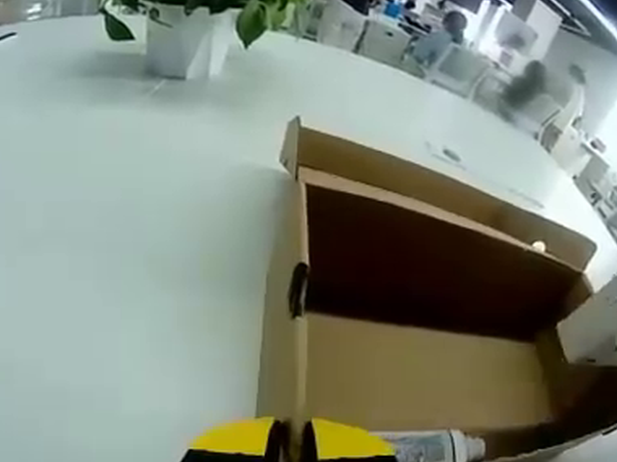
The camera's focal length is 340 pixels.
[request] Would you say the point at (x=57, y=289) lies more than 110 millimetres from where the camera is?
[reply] Yes
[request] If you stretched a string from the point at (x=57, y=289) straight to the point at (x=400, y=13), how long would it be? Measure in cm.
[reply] 536.6 centimetres
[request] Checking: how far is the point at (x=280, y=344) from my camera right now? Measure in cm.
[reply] 14.6 centimetres
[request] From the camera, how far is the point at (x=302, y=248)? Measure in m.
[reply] 0.151 metres
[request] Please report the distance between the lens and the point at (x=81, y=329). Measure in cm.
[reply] 17.9 centimetres
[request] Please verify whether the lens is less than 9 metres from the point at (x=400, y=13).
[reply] Yes
